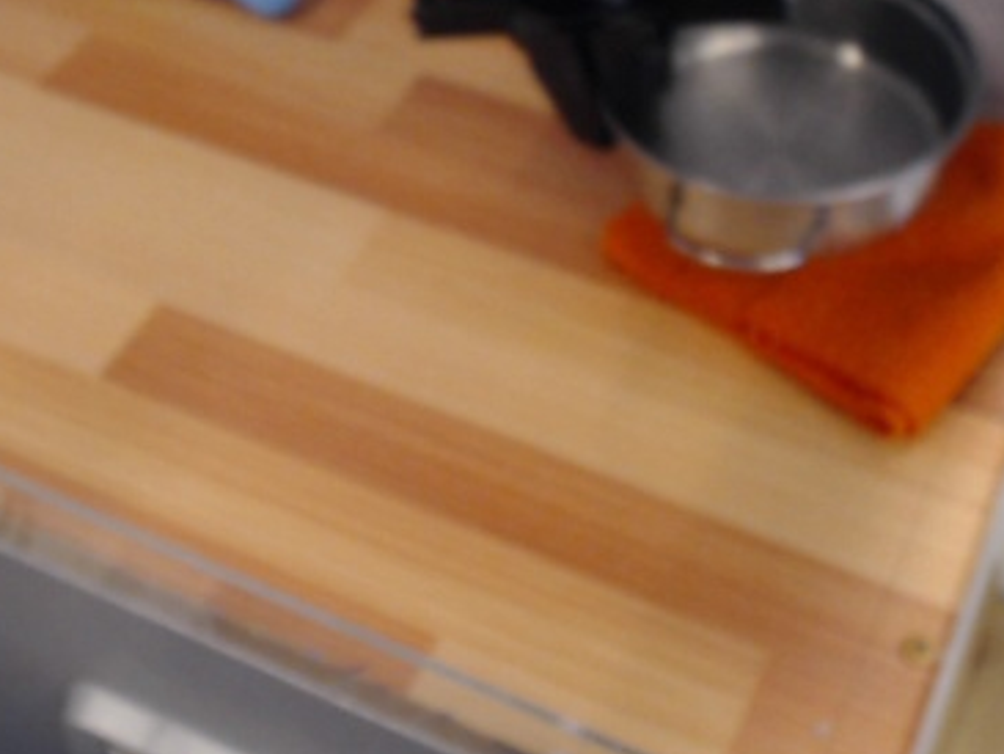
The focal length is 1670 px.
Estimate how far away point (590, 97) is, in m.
0.45
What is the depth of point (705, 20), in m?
0.43
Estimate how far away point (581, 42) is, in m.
0.45
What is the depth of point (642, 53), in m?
0.43
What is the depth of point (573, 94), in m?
0.45
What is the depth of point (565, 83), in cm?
44.7
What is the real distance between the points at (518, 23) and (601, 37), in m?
0.04
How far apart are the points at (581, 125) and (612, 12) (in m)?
0.04
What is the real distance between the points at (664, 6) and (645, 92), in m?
0.03
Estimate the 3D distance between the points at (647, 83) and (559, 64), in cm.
2.4
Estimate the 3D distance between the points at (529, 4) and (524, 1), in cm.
0.2
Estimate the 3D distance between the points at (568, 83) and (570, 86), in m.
0.001
